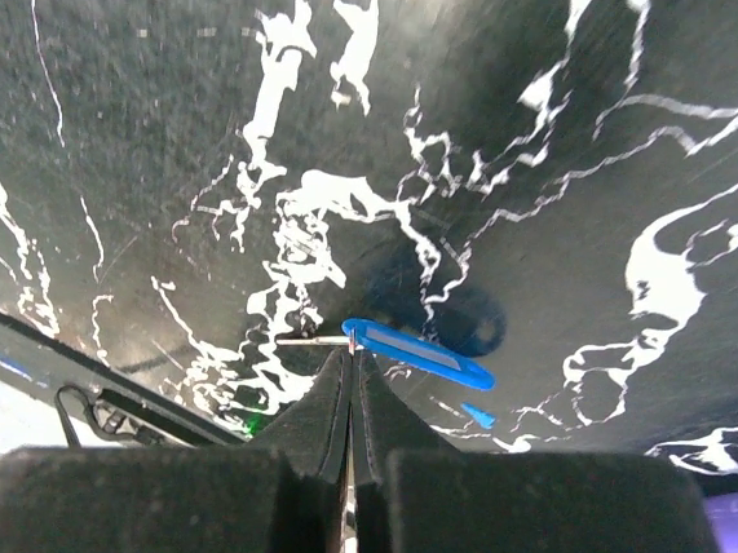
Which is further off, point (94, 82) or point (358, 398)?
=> Point (94, 82).
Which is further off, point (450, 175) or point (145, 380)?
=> Point (145, 380).
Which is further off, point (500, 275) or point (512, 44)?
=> Point (500, 275).
